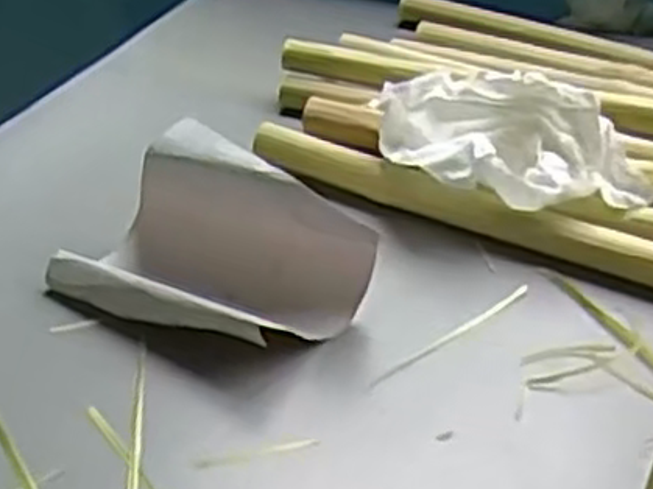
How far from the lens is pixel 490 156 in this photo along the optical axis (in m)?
0.48

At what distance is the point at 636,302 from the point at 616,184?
7.0cm

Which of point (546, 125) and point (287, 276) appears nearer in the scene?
point (287, 276)

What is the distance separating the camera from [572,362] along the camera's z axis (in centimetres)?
42.3

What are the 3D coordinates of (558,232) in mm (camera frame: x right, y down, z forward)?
(106, -5, 484)

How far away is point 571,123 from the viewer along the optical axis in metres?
0.50

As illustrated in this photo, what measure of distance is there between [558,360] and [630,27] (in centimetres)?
36.1

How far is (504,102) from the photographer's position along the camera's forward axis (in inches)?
19.61

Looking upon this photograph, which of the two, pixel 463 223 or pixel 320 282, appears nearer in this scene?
pixel 320 282

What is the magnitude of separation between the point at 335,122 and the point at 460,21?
16.6 centimetres

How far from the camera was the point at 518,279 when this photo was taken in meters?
0.47

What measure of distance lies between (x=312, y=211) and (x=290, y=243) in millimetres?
17

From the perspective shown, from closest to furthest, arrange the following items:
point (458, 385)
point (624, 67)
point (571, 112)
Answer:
point (458, 385) → point (571, 112) → point (624, 67)

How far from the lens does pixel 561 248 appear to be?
0.48 m

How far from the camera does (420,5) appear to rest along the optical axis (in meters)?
0.68

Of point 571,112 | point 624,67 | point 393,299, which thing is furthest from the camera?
point 624,67

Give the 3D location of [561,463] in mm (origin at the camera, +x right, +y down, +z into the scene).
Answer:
(83, 77, 375)

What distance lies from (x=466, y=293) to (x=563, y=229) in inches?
2.41

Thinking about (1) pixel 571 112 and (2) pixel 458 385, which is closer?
(2) pixel 458 385

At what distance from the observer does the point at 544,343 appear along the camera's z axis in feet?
1.42

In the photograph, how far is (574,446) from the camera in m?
0.38

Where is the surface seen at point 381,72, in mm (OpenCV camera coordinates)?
(31, -98, 597)

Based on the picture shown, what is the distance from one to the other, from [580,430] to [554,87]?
6.89 inches
